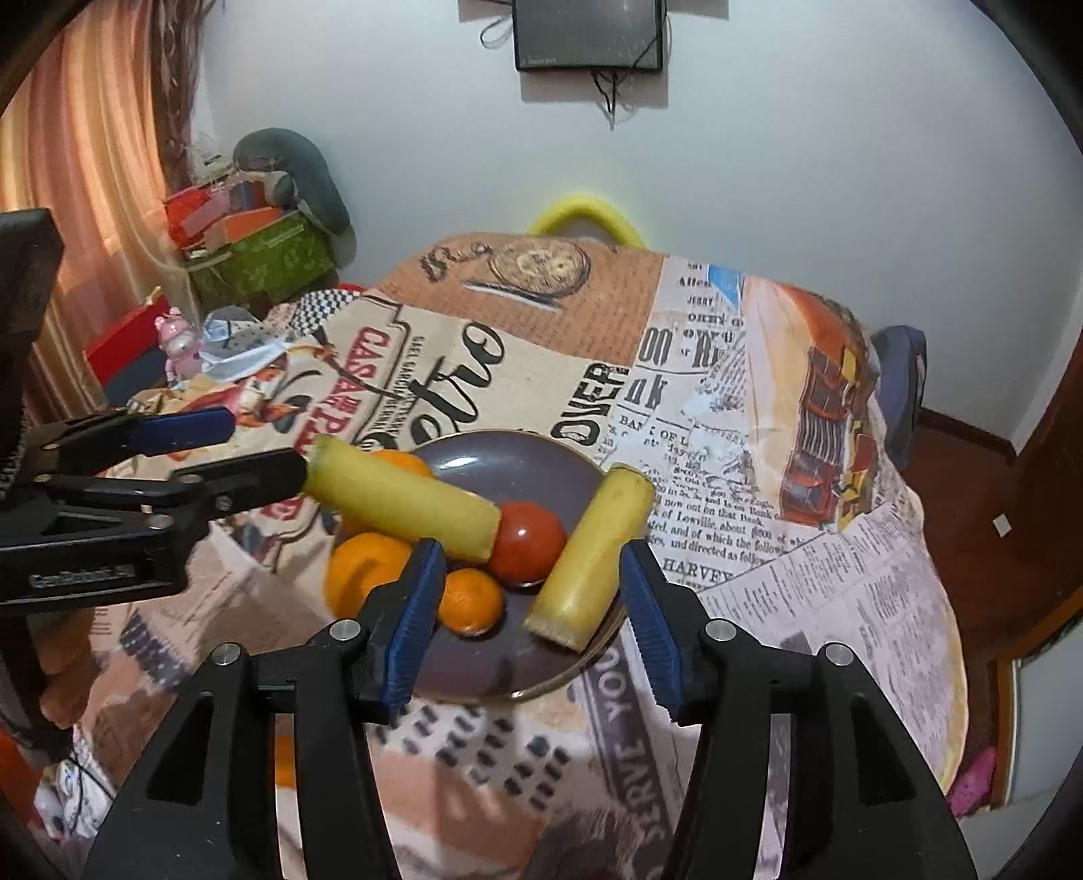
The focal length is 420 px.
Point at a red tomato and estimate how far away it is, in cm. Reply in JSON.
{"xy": [528, 549], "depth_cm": 22.0}
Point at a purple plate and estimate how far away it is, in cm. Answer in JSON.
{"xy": [535, 468], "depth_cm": 29.5}
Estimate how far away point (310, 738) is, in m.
0.048
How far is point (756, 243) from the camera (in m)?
0.996
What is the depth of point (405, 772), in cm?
16.2
